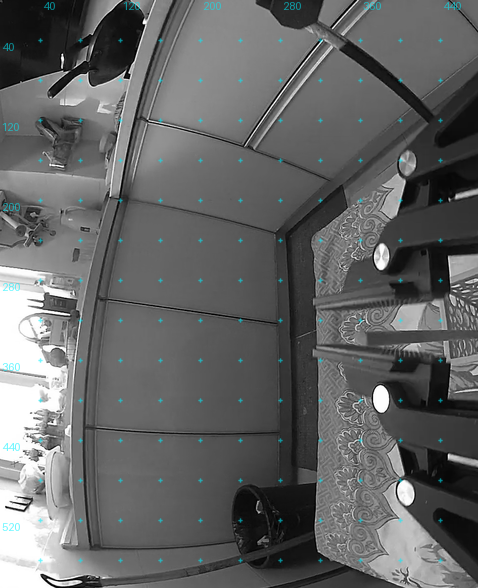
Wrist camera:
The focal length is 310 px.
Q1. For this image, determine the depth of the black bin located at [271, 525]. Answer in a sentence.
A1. The depth is 22.6 inches.

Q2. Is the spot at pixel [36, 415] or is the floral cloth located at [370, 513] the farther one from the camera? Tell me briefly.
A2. The spot at pixel [36, 415].

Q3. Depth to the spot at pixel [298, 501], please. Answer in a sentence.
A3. It's about 25.9 inches away.

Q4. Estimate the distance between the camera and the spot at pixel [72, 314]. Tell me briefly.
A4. 48.9 inches, roughly.

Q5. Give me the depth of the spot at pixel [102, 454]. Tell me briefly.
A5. Somewhere near 29.2 inches.

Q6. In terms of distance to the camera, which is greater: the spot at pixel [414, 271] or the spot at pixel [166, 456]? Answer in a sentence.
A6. The spot at pixel [166, 456] is deeper.

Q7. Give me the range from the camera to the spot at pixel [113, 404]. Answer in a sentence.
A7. The depth is 31.9 inches.

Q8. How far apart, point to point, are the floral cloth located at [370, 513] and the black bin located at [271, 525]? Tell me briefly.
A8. approx 14.5 inches

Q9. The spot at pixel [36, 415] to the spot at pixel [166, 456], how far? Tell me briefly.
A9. Approximately 33.5 inches.

